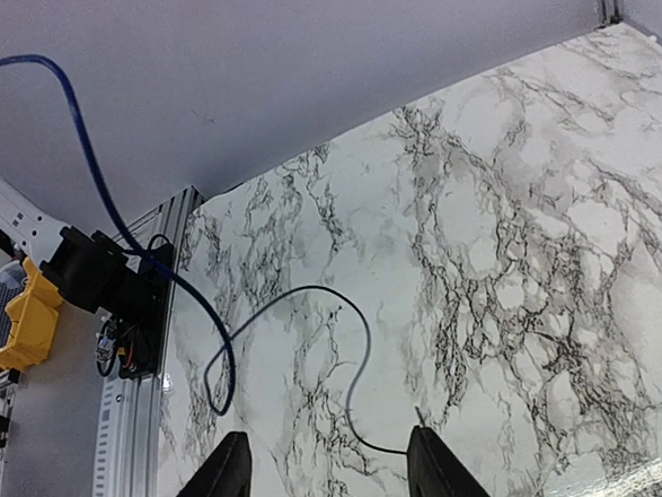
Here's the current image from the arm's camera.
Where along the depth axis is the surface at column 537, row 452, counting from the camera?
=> The camera is 20.1 centimeters from the surface at column 537, row 452.
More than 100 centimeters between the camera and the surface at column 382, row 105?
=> Nope
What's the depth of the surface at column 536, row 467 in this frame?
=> The camera is 19.7 centimeters from the surface at column 536, row 467.
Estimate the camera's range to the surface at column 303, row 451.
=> 27.7 centimeters from the camera.
